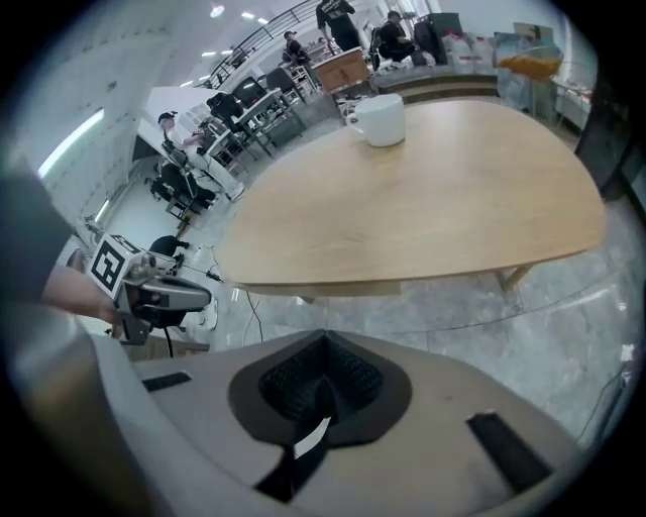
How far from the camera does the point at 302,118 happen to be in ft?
6.62

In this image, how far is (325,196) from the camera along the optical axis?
0.30m

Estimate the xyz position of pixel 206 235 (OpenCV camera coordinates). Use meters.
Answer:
(-1.947, -0.253, 2.123)

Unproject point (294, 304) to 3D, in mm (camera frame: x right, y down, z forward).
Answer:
(-165, 296, 800)

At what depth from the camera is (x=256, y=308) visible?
92.9 cm

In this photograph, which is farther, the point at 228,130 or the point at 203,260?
the point at 228,130

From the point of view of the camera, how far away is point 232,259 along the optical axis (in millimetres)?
385

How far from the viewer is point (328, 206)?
11.00 inches

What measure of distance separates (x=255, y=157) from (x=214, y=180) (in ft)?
4.18

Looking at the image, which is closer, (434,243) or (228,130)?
(434,243)

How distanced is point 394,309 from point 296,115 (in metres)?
2.93

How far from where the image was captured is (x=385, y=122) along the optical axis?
232 millimetres

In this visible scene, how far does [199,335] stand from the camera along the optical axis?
1127 mm

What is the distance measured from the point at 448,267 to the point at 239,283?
0.39 meters

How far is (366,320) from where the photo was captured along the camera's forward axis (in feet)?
1.93

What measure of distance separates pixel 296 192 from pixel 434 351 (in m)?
0.70

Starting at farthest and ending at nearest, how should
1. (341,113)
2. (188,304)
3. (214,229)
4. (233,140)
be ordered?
(233,140)
(214,229)
(341,113)
(188,304)

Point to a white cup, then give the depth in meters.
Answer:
(380, 119), 0.230 meters
